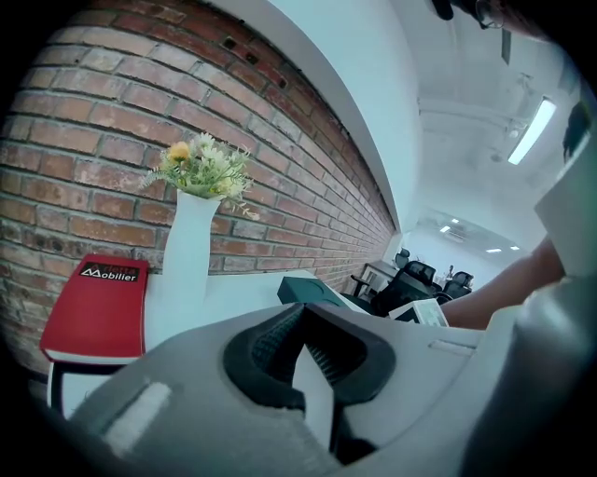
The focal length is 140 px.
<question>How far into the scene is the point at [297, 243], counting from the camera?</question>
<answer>Depth: 0.613 m.</answer>
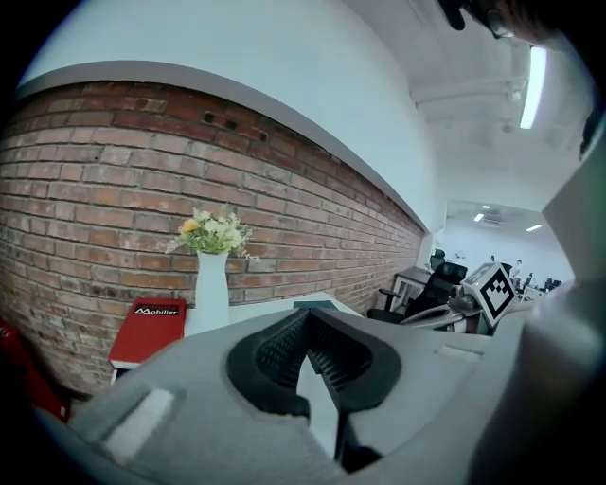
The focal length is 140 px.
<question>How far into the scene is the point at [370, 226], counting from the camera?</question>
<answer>Depth: 0.957 m.</answer>
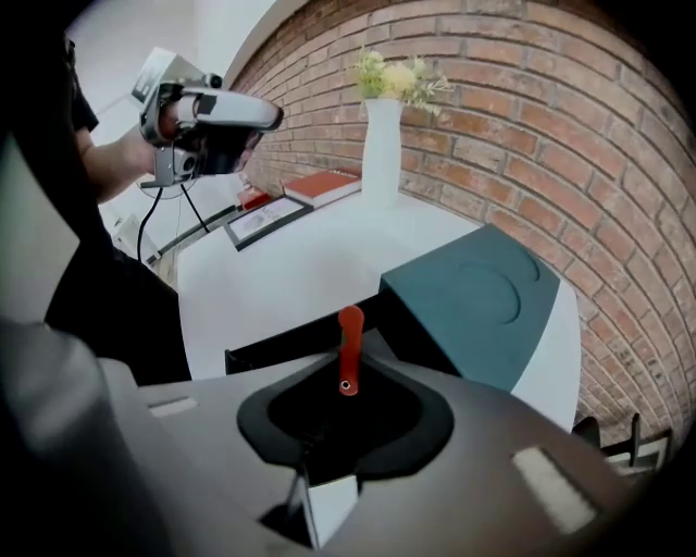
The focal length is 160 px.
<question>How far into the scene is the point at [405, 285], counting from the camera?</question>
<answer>Depth: 0.151 m.</answer>
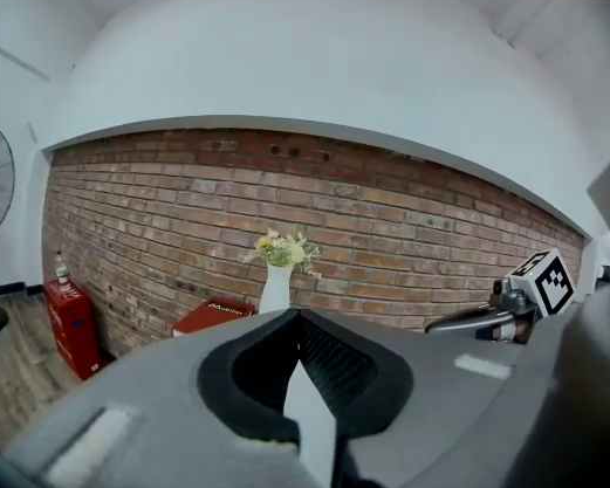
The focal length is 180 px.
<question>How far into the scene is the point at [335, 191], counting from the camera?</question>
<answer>Depth: 0.614 m.</answer>
